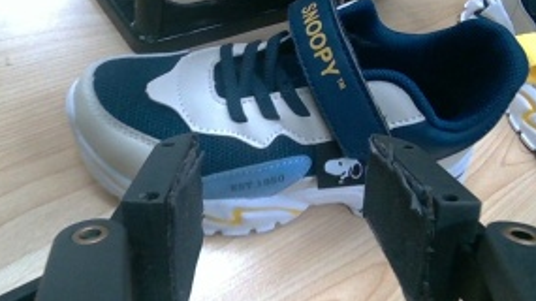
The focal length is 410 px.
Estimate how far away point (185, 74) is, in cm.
18.8
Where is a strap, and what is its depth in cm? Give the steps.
Position in the image: (339, 89)
Opposite edges: (311, 85), (358, 66)
Span in the image = √((358 − 311)² + (85 − 66)²) = 51 px
Real span ≈ 2.0 cm
Distance from the camera = focal length × real span ÷ span in the image = 410 × 2.0 ÷ 51 = 16.1 cm
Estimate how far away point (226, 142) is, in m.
0.173
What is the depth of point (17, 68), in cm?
23.0
